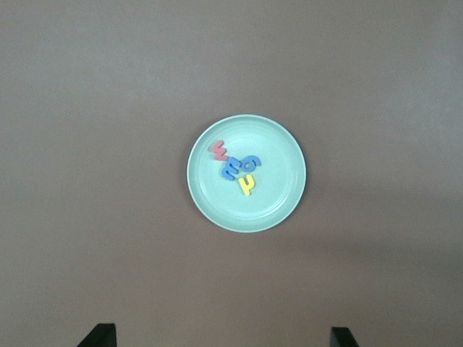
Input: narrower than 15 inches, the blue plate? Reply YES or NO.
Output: YES
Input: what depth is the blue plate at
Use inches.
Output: About 24.5 inches
